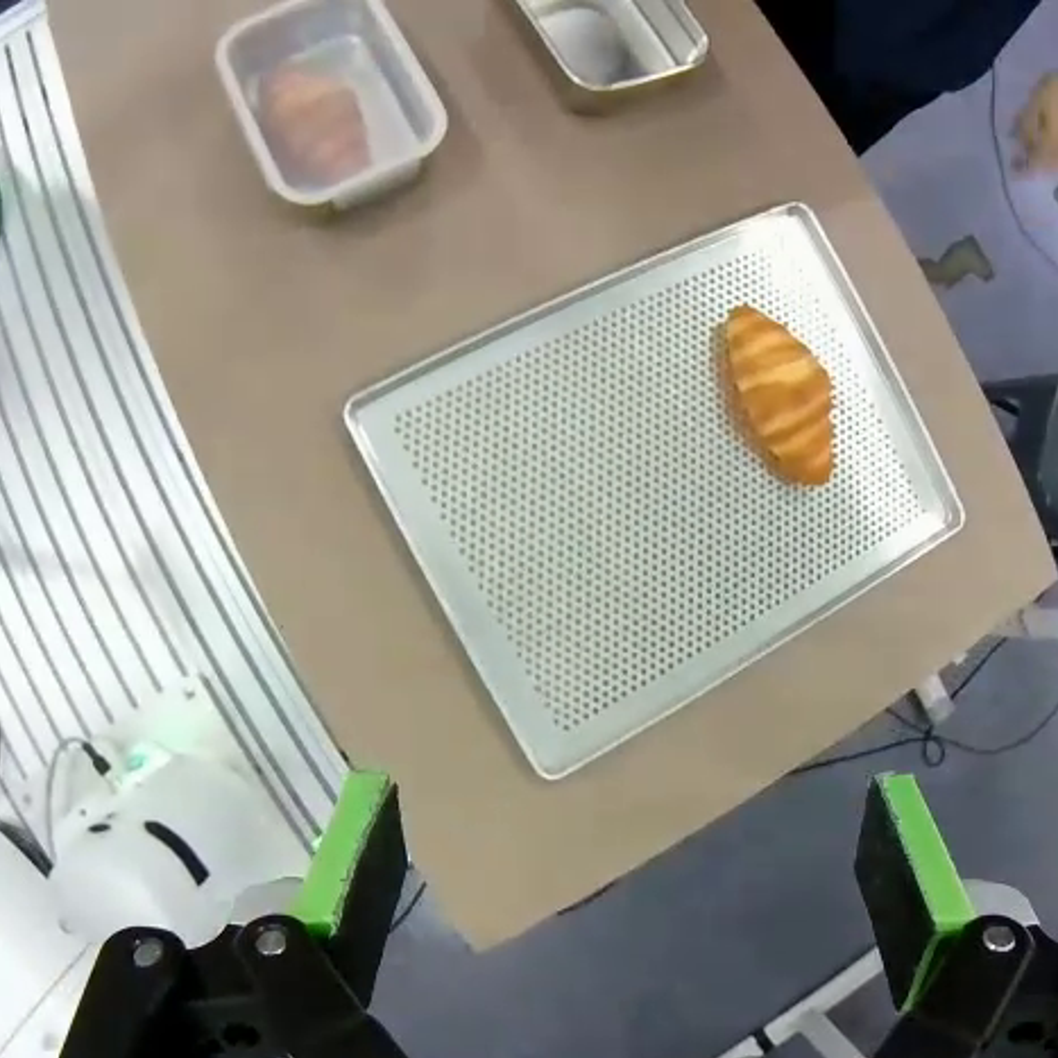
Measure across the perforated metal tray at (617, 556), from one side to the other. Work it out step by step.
Physical size ≈ 30.7 cm
Endpoints: (566, 297), (760, 656)
Apparent size = √((760 − 566)² + (656 − 297)²) = 408 px
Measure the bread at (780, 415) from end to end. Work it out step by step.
Physical size ≈ 11.6 cm
Endpoints: (776, 323), (783, 477)
Apparent size = √((783 − 776)² + (477 − 323)²) = 154 px
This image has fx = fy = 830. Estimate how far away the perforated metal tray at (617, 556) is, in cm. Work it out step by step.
Depth = focal length × physical size / apparent size = 830 × 30.7 / 408 = 62.5 cm
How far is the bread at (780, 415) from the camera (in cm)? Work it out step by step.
Depth = focal length × physical size / apparent size = 830 × 11.6 / 154 = 62.5 cm
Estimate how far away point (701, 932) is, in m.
1.515
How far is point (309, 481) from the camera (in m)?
0.550
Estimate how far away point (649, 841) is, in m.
0.599
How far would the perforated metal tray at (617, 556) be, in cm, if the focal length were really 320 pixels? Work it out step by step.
Depth = focal length × physical size / apparent size = 320 × 30.7 / 408 = 24.1 cm
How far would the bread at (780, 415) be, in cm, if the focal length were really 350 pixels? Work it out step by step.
Depth = focal length × physical size / apparent size = 350 × 11.6 / 154 = 26.4 cm
